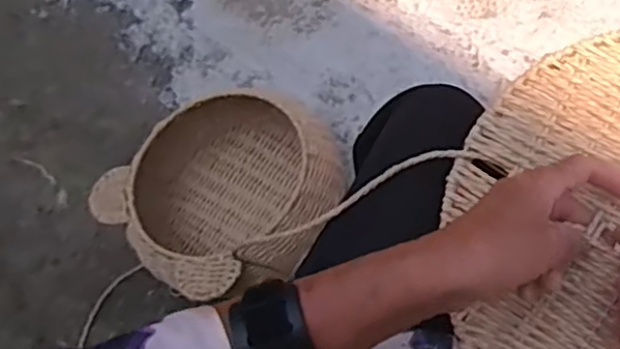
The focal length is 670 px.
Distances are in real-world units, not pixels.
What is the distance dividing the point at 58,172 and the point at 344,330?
935 millimetres

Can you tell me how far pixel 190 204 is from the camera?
1096 mm

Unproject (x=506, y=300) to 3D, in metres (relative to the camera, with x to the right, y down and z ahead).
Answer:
(0.131, 0.084, 0.433)

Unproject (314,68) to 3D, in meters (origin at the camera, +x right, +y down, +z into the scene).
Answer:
(0.011, -0.187, 1.191)

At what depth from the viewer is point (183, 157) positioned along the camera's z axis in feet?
3.689

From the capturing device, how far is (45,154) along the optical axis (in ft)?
4.025

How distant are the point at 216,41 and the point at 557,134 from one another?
931 millimetres

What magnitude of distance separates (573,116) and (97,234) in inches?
34.29

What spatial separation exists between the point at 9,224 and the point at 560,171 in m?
0.995

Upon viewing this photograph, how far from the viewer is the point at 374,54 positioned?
1.177 meters

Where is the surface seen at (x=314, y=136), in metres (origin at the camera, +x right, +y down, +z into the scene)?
(0.010, -0.055, 0.955)

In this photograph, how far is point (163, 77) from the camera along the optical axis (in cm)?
125.3

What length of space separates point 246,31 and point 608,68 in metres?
0.930

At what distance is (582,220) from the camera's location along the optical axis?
0.415 meters

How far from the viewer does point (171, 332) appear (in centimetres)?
36.1

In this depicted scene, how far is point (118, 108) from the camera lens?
4.084 ft

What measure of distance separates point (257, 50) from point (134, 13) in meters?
0.263

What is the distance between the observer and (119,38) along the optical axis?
1.322m
